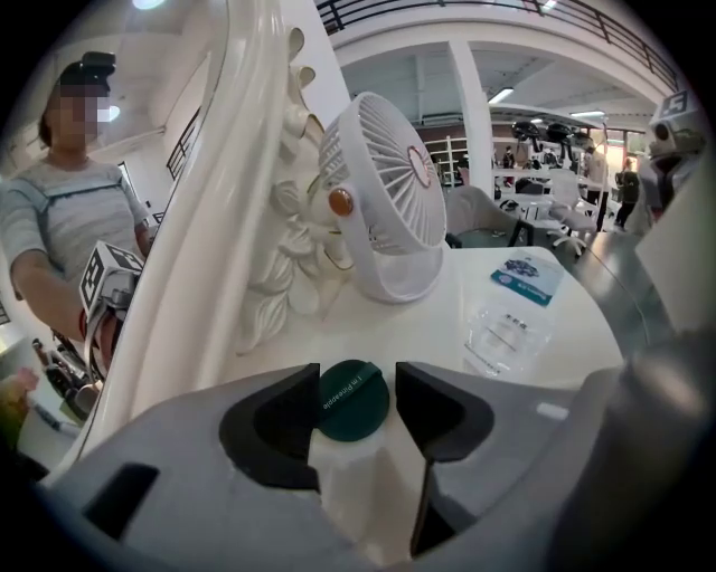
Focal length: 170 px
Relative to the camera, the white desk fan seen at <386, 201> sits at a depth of 9 centimeters.
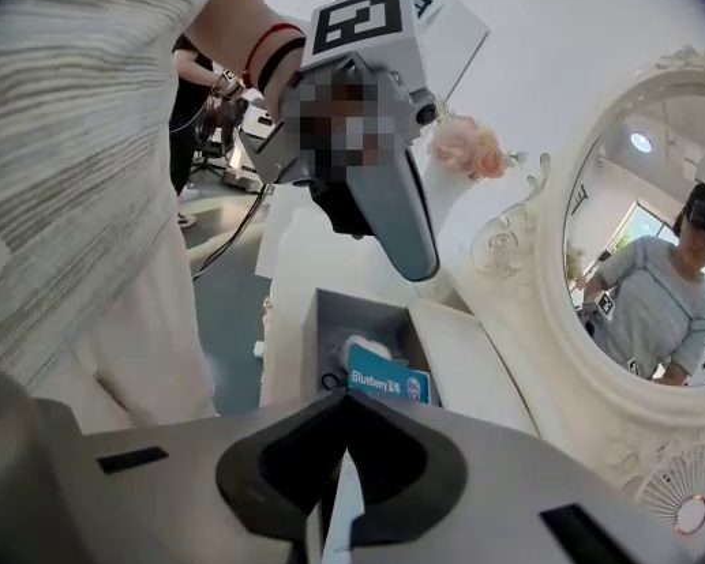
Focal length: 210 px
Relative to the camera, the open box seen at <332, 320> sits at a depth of 24 centimeters.
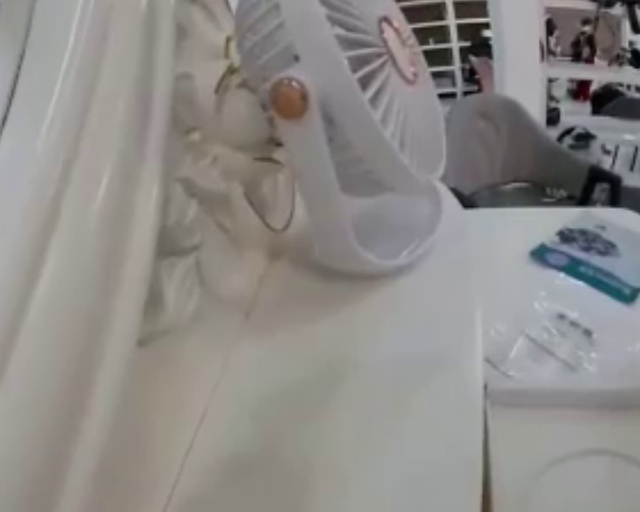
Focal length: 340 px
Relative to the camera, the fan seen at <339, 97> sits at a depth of 14 centimeters.
